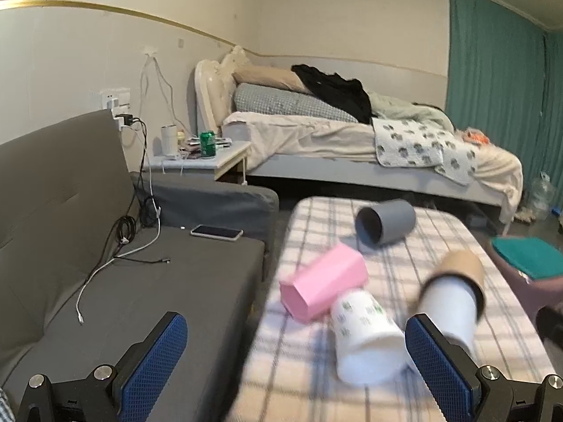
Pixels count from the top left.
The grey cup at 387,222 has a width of 7 cm.
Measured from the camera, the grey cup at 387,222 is 42 cm away.
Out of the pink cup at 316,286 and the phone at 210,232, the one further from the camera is the phone.
